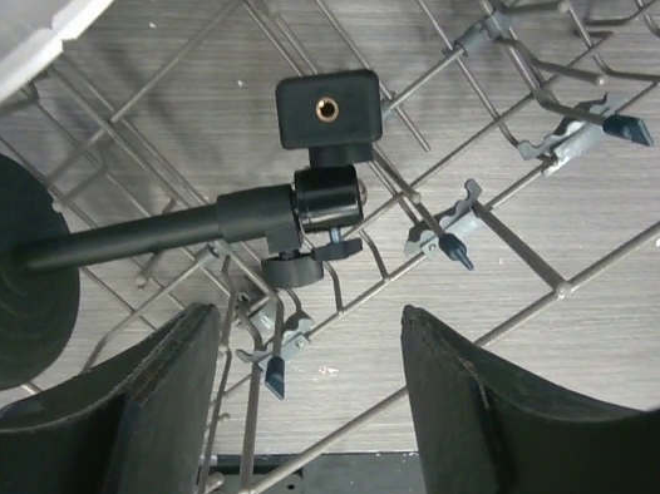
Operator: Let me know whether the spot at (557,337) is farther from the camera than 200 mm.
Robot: yes
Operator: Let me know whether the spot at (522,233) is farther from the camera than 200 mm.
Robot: yes
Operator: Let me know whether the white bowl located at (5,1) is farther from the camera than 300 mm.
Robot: no
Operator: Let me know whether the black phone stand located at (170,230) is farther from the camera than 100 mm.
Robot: yes
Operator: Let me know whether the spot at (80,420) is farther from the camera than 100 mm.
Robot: no
